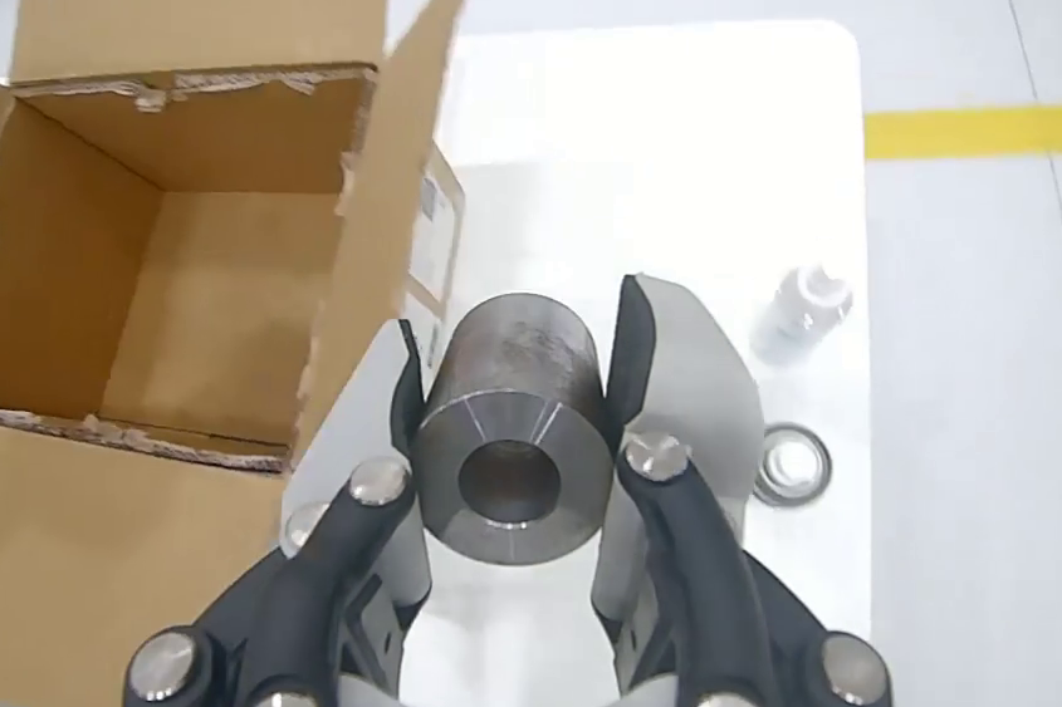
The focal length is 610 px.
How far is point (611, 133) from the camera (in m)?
0.479
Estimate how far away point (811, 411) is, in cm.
39.0
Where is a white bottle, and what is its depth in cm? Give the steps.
Location: (803, 310)
Endpoints: (771, 300), (826, 335)
Apparent size = sqrt((826 - 771)**2 + (335 - 300)**2) = 65 px
True size ~ 3.5 cm
Depth = focal length * true size / apparent size = 610 * 3.5 / 65 = 32.8 cm
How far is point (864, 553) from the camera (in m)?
0.361
